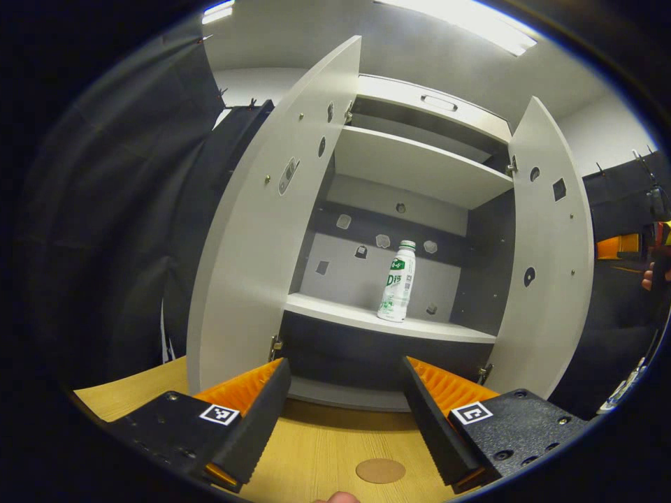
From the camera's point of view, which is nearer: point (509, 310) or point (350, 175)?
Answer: point (509, 310)
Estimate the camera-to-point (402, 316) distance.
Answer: about 0.457 metres
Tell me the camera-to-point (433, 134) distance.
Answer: about 0.553 metres
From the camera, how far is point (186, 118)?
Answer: about 0.592 metres
